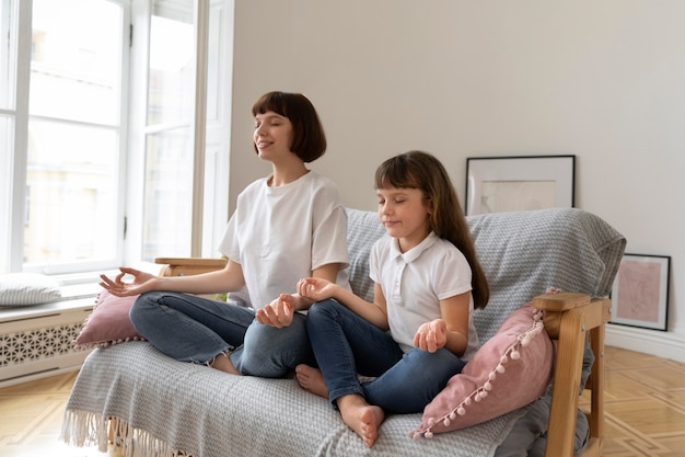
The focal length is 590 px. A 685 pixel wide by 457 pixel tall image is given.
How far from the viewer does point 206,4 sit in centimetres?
281

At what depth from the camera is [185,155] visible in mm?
2898

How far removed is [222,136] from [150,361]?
1983 mm

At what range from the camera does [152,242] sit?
3.24 m

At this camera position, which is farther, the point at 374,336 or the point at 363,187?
the point at 363,187

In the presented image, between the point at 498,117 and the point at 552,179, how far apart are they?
0.49 meters

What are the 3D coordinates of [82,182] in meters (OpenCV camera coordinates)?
(-1.51, -0.27, 3.43)

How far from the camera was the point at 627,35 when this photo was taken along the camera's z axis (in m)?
3.16

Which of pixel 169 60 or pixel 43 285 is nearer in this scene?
pixel 43 285

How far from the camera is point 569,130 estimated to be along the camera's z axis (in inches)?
130

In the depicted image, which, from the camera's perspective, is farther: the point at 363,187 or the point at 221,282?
the point at 363,187

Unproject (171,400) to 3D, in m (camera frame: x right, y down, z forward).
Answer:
(-0.42, 0.42, 1.43)

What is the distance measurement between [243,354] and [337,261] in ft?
1.13

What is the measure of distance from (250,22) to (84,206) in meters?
1.44

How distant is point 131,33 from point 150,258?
1.38 m

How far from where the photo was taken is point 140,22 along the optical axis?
3441 millimetres

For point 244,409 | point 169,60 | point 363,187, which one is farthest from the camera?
point 363,187

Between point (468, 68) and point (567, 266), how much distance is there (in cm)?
232

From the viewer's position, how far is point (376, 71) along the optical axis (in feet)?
12.1

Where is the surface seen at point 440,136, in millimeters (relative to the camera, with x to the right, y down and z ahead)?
(601, -564, 3623)

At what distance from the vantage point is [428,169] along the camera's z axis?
143 centimetres

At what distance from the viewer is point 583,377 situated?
4.75 feet

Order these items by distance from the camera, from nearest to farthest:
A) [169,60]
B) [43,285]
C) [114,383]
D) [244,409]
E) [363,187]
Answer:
[244,409], [114,383], [43,285], [169,60], [363,187]
